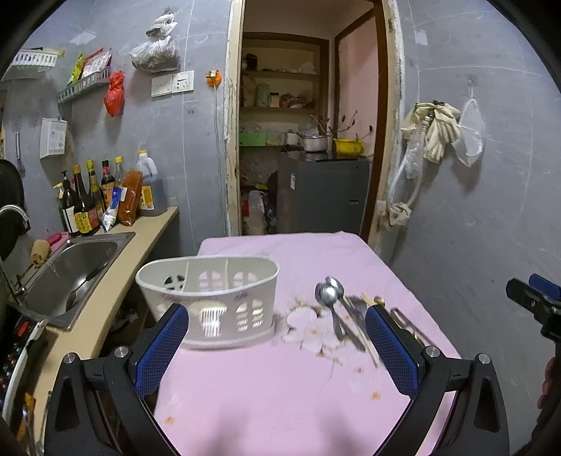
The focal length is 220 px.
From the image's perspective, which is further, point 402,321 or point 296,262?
point 296,262

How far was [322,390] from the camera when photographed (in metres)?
0.238

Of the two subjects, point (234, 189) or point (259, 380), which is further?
point (234, 189)

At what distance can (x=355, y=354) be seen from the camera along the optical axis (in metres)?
0.285

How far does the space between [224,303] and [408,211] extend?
885 mm

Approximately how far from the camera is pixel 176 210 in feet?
2.587

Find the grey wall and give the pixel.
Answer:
(495, 131)

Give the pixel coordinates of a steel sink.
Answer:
(73, 270)

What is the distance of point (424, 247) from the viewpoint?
2.733 ft

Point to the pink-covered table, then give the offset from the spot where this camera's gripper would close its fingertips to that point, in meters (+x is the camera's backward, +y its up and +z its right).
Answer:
[280,386], offset (-0.116, -0.157, 0.005)

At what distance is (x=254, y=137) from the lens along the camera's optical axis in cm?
176.6

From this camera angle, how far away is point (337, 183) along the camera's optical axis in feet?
4.166

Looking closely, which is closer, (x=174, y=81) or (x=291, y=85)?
(x=174, y=81)

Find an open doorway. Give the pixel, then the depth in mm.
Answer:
(301,140), 1461 mm

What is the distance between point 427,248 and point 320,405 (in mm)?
880

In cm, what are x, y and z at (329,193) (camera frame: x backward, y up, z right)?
(-128.8, 31.6, 32.3)

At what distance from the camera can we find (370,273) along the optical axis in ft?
1.579

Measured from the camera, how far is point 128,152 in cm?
65.9

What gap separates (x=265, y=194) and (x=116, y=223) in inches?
55.06

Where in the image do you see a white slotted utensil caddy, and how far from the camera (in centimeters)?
(210,298), 23.8 centimeters

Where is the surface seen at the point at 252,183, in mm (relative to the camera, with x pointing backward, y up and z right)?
(-1985, 572, -230)

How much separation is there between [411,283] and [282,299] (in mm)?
853
